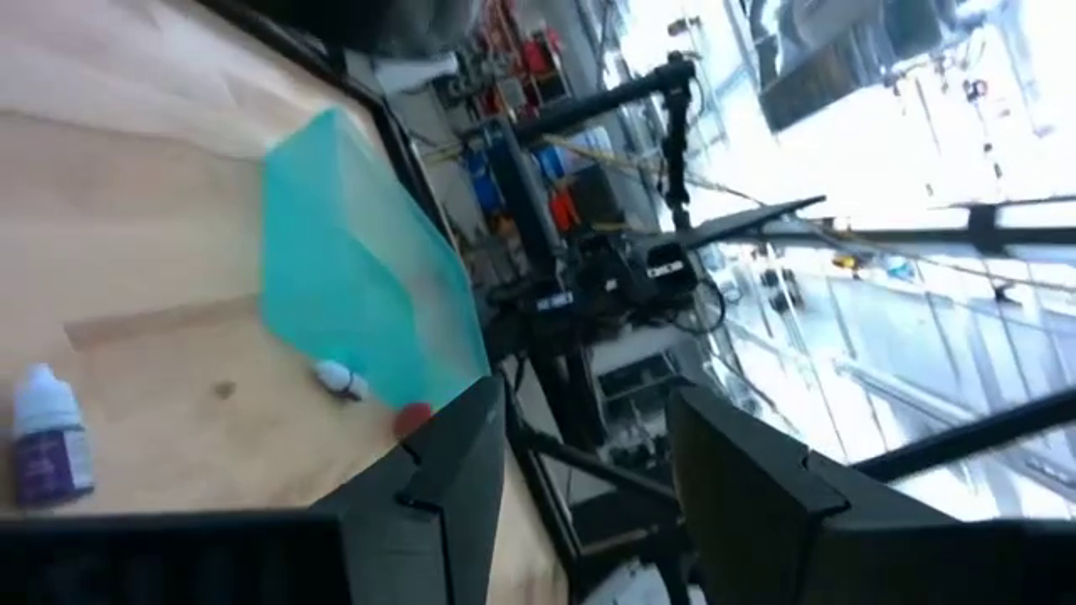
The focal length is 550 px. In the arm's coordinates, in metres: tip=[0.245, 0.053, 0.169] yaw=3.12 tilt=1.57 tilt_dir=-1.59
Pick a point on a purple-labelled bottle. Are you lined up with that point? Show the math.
Purple-labelled bottle: at (54, 471)
Going straight down, the gripper lands: left of the picture
Offset right in the picture: about -0.020 m, ignoring height (the point only appears right of the landing spot because of the viewpoint)
Offset up in the picture: about 0.035 m
Picture right, in the arm's axes = (cos(yaw), sin(yaw)) = (cos(3.12), sin(3.12)) = (-1.000, 0.022)
Picture up, in the arm's axes = (-sin(yaw), cos(yaw)) = (-0.022, -1.000)
Move = offset right * picture right + offset up * picture up = -0.020 * (-1.000, 0.022) + 0.035 * (-0.022, -1.000) = (0.019, -0.035) m
Goal = tip + move = (0.245, 0.053) + (0.019, -0.035) = (0.264, 0.018) m
Length of the move = sqrt(0.019^2 + (-0.035)^2) = 0.040 m
Lined up (within 0.02 m)? 0.040 >= 0.02, so no
